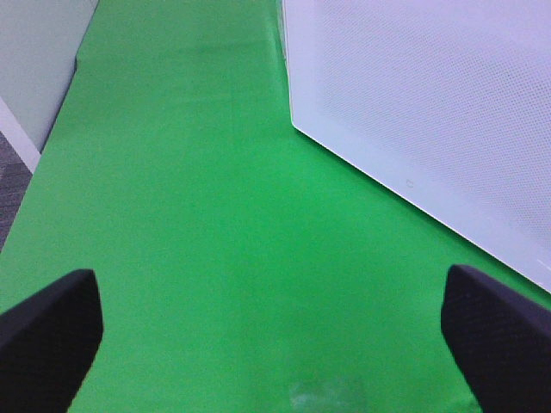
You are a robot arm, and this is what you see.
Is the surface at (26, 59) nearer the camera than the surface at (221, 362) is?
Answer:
No.
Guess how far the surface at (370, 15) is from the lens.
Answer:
About 36.0 centimetres.
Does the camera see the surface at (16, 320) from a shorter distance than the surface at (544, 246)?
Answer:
Yes.
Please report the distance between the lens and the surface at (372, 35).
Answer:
About 37.0 centimetres.
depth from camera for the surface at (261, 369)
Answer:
About 35.5 centimetres.
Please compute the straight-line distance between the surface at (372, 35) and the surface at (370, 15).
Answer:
About 1.7 centimetres.
